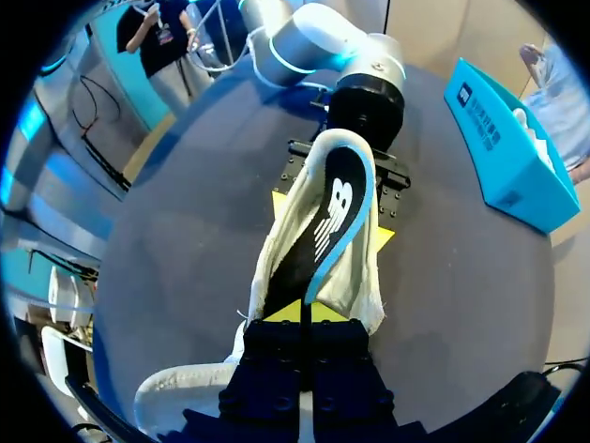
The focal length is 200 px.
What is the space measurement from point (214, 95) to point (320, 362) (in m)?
0.53

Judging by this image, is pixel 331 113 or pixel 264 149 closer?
pixel 331 113

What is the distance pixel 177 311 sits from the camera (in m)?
0.19

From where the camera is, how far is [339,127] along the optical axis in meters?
0.17

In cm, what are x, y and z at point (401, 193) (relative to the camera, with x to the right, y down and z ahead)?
(14.0, -3.8, 23.1)

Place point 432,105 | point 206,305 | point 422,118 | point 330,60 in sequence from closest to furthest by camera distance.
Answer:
point 206,305
point 330,60
point 422,118
point 432,105

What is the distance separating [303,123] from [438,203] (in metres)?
0.24

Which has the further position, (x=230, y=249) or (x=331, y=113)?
(x=230, y=249)

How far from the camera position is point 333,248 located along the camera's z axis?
101 mm

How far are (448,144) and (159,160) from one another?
55.2 cm

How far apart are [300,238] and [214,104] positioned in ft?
1.34

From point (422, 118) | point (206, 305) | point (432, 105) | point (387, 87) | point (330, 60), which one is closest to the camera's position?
point (387, 87)

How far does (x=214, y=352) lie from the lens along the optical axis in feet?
0.56

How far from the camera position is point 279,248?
0.395ft

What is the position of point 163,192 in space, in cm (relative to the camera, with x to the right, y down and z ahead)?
(-21.5, -4.8, 26.9)

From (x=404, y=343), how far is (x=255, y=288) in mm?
174

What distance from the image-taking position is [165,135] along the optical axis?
340 millimetres

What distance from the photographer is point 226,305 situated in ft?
0.64

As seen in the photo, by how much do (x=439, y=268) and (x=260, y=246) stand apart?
0.709 ft

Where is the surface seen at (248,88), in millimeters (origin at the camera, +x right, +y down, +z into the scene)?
(-114, -310, 377)

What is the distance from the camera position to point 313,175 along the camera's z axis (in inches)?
4.88

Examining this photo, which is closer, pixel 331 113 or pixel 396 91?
pixel 396 91

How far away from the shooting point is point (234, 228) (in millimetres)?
231
